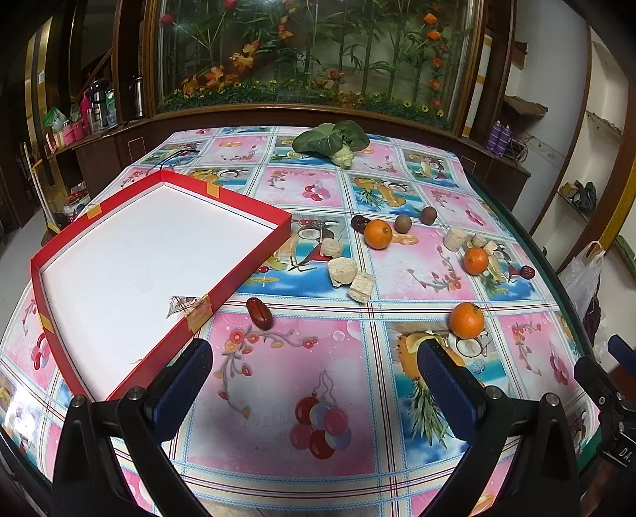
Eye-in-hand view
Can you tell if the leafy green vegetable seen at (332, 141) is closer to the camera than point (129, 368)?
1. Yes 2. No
2.
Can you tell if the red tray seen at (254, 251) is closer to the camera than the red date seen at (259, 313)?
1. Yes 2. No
2.
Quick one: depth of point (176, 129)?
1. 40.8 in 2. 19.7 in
1.
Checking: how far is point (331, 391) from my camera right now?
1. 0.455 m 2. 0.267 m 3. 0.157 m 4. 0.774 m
3.
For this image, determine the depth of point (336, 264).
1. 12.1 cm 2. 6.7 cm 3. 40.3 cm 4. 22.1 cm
4.
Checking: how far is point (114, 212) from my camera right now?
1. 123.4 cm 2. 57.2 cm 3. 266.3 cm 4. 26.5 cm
4.
